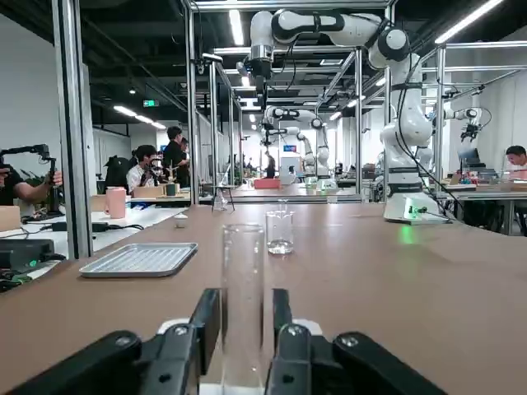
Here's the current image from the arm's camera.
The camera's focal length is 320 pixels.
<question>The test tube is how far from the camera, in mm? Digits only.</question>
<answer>133</answer>
